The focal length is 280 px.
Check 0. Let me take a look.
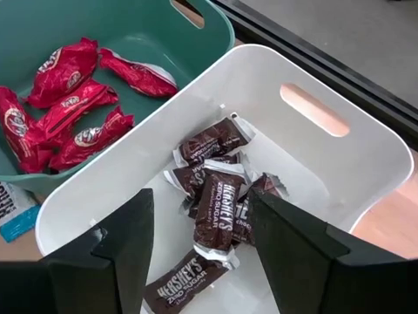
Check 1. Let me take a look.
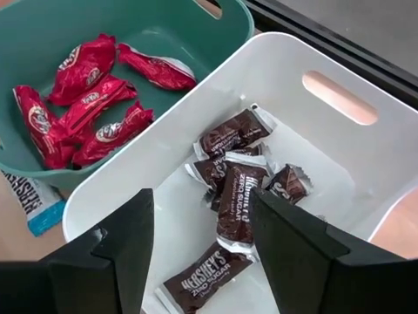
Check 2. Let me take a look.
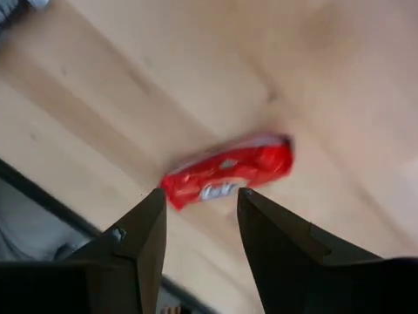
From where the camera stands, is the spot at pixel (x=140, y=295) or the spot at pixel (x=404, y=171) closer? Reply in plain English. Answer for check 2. Weighing the spot at pixel (x=140, y=295) against the spot at pixel (x=404, y=171) for camera distance, the nearer is the spot at pixel (x=140, y=295).
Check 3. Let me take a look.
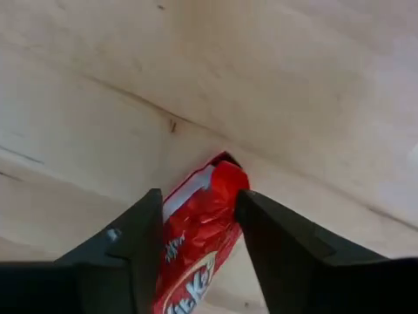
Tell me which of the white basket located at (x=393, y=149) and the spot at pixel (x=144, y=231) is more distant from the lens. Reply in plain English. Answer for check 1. When the white basket located at (x=393, y=149) and the spot at pixel (x=144, y=231) are compared by camera distance, the farther is the white basket located at (x=393, y=149).
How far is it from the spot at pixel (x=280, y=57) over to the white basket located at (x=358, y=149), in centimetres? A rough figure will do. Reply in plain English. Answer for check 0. The 3D distance between the spot at pixel (x=280, y=57) and the white basket located at (x=358, y=149) comes to 8 cm.
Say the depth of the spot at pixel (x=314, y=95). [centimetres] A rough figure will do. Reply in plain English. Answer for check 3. The range from the camera to the spot at pixel (x=314, y=95) is 10 cm.
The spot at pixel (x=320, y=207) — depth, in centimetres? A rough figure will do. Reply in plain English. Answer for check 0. The distance from the camera to the spot at pixel (x=320, y=207) comes out to 24 cm.
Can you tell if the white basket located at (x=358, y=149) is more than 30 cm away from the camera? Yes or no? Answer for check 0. No.
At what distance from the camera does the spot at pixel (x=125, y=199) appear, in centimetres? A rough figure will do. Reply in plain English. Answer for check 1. The estimated depth of the spot at pixel (x=125, y=199) from the camera is 20 cm.
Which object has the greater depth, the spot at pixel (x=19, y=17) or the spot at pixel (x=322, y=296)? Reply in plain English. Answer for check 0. For the spot at pixel (x=19, y=17) versus the spot at pixel (x=322, y=296), the deeper object is the spot at pixel (x=19, y=17).
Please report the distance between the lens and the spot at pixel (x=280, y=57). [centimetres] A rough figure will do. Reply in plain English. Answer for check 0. The spot at pixel (x=280, y=57) has a depth from the camera of 21 cm.
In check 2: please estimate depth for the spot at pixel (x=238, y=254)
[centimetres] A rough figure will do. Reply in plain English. The image puts the spot at pixel (x=238, y=254) at a depth of 23 cm.
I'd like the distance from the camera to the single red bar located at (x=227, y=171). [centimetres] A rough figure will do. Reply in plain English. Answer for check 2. Measured from the camera, the single red bar located at (x=227, y=171) is 17 cm away.
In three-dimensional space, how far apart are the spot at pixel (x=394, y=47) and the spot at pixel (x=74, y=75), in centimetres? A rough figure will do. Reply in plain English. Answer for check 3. The real-world distance between the spot at pixel (x=394, y=47) and the spot at pixel (x=74, y=75) is approximately 10 cm.
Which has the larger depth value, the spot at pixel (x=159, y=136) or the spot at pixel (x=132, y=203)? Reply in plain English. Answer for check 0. Of the spot at pixel (x=159, y=136) and the spot at pixel (x=132, y=203), the camera is farther from the spot at pixel (x=159, y=136).
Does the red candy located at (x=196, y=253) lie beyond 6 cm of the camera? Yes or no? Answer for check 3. Yes.
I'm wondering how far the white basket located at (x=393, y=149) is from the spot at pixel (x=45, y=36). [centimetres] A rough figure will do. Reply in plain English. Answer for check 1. The distance of the spot at pixel (x=45, y=36) from the white basket located at (x=393, y=149) is about 28 cm.
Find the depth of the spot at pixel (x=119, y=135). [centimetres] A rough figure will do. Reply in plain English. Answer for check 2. The camera sees the spot at pixel (x=119, y=135) at a depth of 19 cm.
